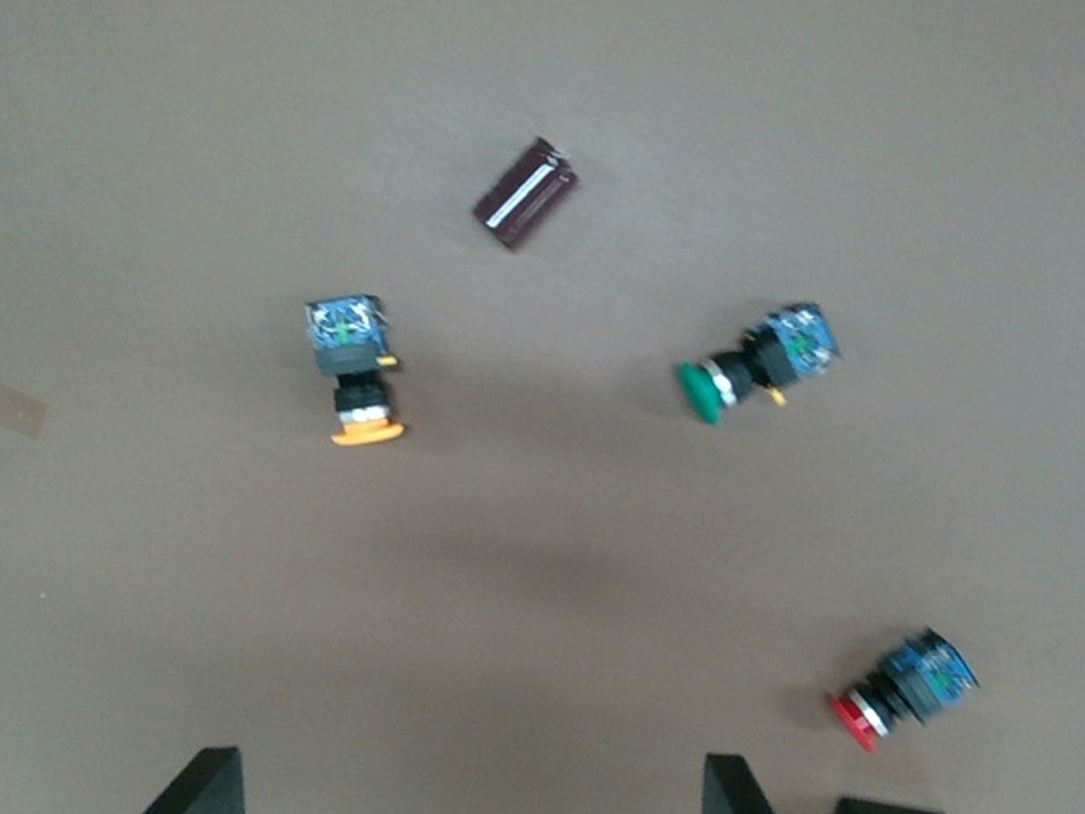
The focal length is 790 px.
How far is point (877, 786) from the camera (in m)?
0.508
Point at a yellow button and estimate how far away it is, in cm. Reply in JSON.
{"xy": [357, 369], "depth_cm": 41.6}
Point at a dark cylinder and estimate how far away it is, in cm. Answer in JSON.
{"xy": [527, 193], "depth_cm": 39.6}
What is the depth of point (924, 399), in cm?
44.2
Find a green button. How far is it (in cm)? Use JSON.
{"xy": [754, 365], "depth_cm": 41.8}
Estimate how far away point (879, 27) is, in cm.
39.3
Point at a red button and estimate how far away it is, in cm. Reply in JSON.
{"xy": [903, 689], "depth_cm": 46.2}
